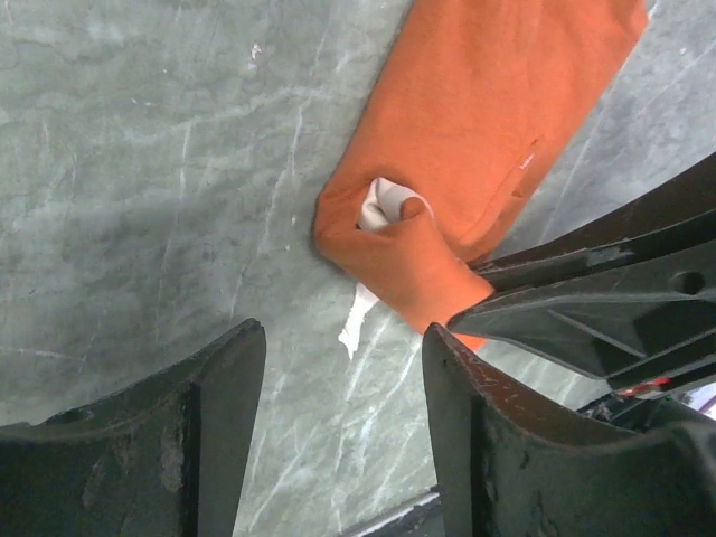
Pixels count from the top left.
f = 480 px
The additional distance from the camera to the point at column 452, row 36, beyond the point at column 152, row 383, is 6.6 cm.
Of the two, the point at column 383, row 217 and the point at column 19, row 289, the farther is the point at column 383, row 217.
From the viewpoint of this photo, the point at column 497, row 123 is 18.3 cm away.
